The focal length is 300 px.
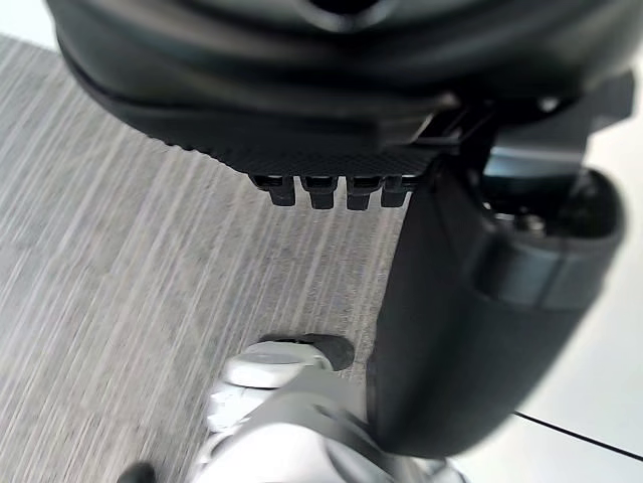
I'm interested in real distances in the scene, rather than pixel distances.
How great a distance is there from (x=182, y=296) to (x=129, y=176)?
27.0 cm

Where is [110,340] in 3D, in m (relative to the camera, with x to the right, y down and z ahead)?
(-0.412, 0.152, 0.548)

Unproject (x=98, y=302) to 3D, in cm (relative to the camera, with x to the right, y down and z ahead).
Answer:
(-43.9, 8.3, 55.7)

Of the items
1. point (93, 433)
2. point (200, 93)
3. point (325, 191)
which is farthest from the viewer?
point (93, 433)

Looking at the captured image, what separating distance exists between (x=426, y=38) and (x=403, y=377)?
0.201 ft

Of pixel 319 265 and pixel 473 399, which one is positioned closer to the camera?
pixel 473 399

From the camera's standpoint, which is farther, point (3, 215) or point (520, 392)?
point (3, 215)

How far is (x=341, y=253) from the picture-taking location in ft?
2.060

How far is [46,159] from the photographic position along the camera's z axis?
592 mm

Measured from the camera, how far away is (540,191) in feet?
0.152

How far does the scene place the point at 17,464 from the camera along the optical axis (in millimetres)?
494

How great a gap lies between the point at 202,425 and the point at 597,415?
570mm

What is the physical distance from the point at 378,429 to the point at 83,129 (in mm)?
811

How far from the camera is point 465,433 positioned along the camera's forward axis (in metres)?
0.061

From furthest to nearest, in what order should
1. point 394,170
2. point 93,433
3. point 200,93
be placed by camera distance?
point 93,433 > point 394,170 > point 200,93

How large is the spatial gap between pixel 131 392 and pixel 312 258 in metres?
0.409

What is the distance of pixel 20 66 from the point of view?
0.620 meters

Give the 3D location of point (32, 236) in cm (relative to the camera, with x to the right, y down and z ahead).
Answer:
(-57.6, -3.9, 56.3)

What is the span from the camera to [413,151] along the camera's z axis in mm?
62

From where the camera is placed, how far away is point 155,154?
2.039 feet

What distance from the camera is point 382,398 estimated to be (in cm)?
7.5

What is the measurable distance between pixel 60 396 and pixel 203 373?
9.67 inches

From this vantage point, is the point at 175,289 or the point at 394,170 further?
the point at 175,289
